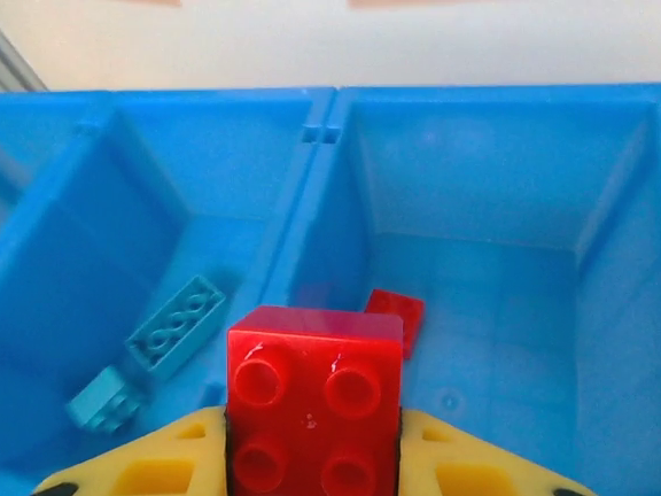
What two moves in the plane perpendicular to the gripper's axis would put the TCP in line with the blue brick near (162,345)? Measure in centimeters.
9.3 centimeters to the left, 9.2 centimeters down.

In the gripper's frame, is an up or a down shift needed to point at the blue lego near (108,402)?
Down.

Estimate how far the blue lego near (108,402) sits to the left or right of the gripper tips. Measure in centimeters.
11.7 centimeters to the left.

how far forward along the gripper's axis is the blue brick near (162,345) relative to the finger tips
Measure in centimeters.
16.1 centimeters.

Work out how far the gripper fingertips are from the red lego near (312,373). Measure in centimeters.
2.0 centimeters.

